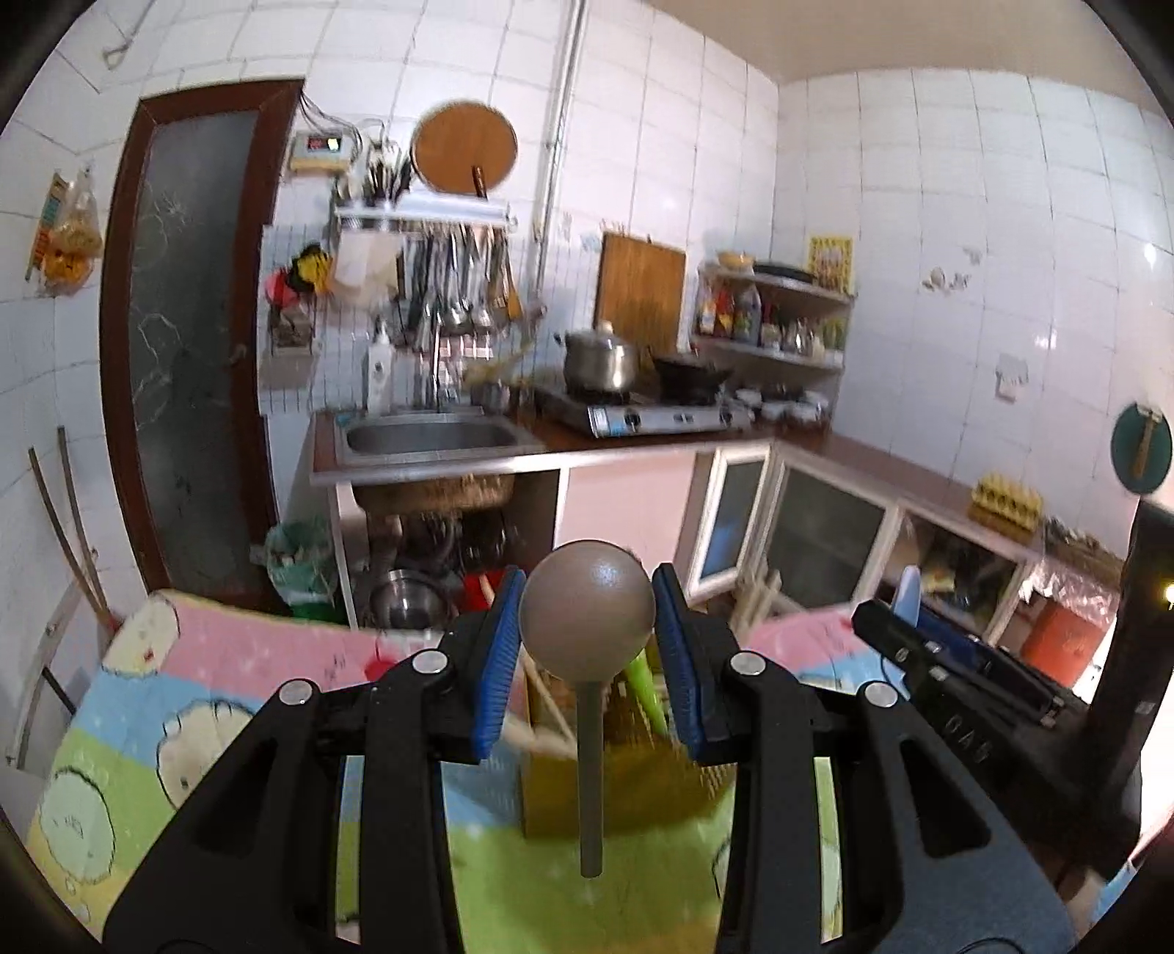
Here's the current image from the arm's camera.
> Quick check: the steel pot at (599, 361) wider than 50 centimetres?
no
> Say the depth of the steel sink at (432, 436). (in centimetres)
About 117.0 centimetres.
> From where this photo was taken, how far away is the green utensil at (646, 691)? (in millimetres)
I'd say 276 millimetres.
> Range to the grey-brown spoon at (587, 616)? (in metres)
Close to 0.103 metres.
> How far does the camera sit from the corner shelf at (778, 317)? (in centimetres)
It's 192.0 centimetres away.
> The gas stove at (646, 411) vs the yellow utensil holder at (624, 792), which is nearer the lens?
Closer: the yellow utensil holder
